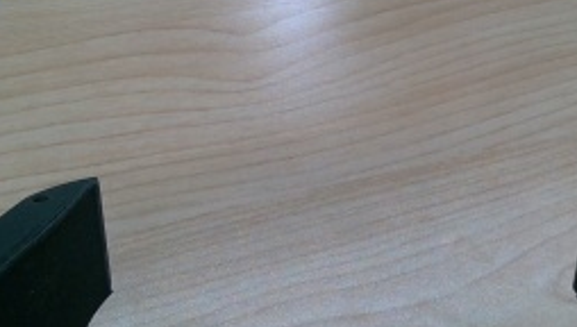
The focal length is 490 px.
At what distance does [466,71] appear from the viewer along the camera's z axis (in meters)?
0.167

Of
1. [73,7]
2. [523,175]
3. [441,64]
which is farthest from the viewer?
[73,7]

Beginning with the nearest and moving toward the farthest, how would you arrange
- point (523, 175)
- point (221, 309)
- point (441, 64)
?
point (221, 309) → point (523, 175) → point (441, 64)

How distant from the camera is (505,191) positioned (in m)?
0.136

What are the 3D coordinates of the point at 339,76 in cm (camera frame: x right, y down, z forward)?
(1.7, -2.9, 16.6)

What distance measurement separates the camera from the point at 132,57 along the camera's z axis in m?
0.173

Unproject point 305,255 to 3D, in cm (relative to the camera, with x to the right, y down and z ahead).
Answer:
(0.4, 2.3, 12.6)

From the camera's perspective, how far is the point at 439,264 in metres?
0.123

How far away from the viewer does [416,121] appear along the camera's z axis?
15.3cm

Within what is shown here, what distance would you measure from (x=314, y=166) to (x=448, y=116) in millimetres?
47

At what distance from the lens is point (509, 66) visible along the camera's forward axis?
168mm

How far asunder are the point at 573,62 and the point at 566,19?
0.083 feet

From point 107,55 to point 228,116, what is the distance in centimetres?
5.4

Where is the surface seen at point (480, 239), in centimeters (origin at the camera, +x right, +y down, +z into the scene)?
(5.0, 2.0, 12.7)

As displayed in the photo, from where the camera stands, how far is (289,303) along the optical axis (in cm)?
11.8

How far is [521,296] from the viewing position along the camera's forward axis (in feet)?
0.386

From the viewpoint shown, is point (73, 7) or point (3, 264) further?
point (73, 7)

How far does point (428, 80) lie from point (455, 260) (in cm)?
6.6

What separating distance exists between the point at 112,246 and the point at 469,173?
100mm

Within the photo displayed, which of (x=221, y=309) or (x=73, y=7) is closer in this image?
(x=221, y=309)

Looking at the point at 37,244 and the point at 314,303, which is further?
the point at 314,303

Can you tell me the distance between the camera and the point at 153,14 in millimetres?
188
